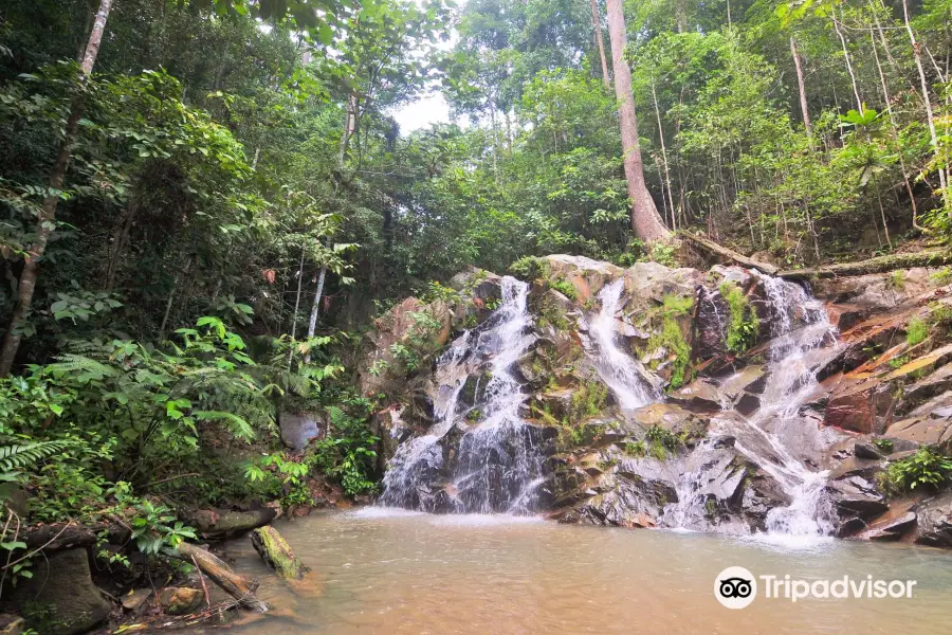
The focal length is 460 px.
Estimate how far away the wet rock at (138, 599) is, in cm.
337.9
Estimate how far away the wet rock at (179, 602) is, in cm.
338.1
